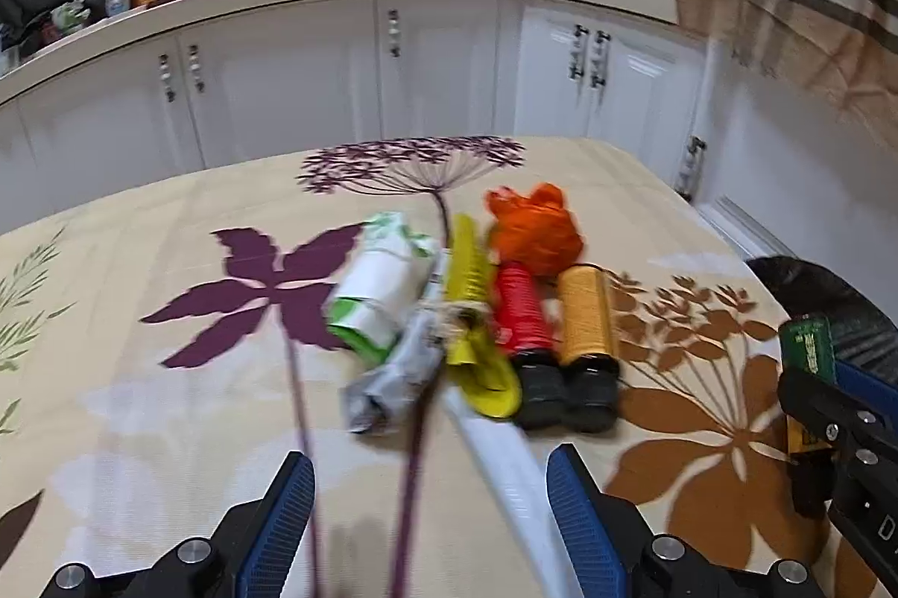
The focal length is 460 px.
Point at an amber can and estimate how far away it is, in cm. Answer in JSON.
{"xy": [582, 287], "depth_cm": 17.8}
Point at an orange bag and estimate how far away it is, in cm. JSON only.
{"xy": [536, 233], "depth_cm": 19.4}
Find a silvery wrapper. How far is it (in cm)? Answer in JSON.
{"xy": [379, 398], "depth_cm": 14.0}
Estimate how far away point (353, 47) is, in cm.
85.0
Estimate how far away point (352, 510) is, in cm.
13.9
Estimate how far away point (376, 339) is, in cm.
16.9
